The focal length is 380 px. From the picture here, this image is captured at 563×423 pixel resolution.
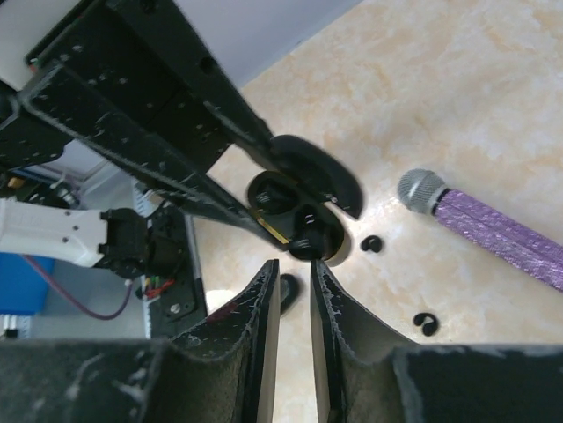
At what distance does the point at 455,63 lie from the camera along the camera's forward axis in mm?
476

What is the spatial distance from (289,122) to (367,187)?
0.179m

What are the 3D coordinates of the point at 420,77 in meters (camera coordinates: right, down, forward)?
(0.187, -0.179, 0.497)

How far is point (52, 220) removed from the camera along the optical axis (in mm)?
478

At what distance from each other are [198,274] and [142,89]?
46.5 centimetres

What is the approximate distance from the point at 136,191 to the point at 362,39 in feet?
1.641

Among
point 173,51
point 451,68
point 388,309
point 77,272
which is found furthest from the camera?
point 77,272

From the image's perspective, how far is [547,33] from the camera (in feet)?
1.388

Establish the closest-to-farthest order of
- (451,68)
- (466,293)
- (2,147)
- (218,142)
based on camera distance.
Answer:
(218,142) < (2,147) < (466,293) < (451,68)

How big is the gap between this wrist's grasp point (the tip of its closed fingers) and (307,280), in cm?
36.3

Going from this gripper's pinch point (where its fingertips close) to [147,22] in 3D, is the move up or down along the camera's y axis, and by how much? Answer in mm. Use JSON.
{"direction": "up", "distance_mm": 99}

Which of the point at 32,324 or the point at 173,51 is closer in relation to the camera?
the point at 173,51

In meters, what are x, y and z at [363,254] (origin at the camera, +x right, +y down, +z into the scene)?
(0.104, 0.054, 0.472)

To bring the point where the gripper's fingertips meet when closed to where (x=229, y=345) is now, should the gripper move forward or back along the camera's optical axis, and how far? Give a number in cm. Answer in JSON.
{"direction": "back", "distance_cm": 7.9}

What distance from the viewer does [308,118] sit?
0.583 meters

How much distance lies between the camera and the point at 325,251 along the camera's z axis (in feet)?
0.483

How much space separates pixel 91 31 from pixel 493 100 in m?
0.435

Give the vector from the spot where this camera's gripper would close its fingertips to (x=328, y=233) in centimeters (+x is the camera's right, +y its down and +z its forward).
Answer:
(1.3, -1.3, 0.3)

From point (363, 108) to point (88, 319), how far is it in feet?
2.037

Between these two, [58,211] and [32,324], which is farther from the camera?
[32,324]

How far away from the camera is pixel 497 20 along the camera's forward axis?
0.461 meters

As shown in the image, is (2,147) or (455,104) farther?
(455,104)

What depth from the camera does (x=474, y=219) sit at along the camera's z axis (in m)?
0.374

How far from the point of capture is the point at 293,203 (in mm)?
160

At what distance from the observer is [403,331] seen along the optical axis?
0.421 metres

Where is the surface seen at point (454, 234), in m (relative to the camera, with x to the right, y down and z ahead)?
(0.197, 0.027, 0.419)

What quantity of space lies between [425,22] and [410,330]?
16.24 inches
